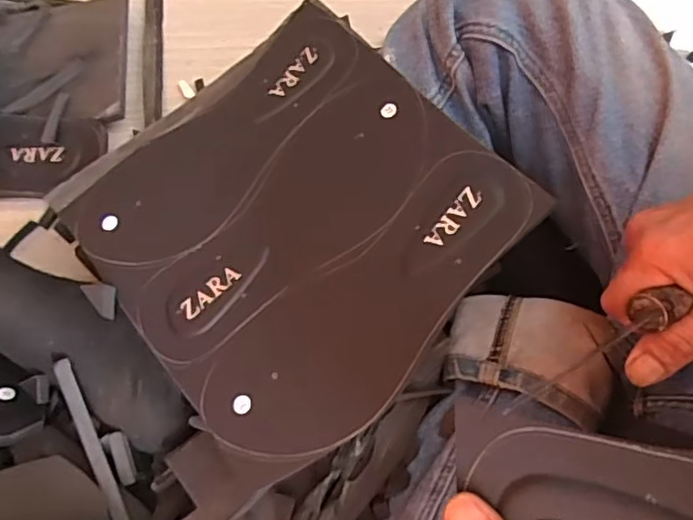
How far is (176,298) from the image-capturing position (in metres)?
0.41

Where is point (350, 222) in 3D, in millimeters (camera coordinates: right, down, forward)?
(3, -25, 398)

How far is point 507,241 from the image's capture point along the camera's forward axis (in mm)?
365

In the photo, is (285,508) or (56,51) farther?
(56,51)

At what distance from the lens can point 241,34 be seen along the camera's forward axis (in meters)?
0.60

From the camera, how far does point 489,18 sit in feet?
1.28

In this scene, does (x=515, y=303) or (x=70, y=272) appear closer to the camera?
(x=515, y=303)

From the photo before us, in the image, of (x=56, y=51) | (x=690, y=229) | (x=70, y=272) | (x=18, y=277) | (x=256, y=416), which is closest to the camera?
(x=690, y=229)

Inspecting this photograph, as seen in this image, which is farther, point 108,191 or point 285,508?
point 108,191

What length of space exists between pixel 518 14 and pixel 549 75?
4.6cm

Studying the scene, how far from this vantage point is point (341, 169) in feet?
1.35

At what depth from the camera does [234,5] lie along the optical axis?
2.028 ft

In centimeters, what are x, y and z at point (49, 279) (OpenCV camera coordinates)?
(-21.1, 1.3, 43.5)

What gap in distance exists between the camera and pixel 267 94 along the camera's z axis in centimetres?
44.4

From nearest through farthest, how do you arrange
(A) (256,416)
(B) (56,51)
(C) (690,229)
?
(C) (690,229)
(A) (256,416)
(B) (56,51)

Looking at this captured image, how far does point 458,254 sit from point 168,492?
0.808ft

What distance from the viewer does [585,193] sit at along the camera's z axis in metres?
0.39

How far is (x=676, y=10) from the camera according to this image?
0.65m

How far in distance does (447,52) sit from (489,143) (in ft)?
0.24

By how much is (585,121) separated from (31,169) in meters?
0.45

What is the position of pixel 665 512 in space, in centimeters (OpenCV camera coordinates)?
(11.8, 9.3, 21.8)

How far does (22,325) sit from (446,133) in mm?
313
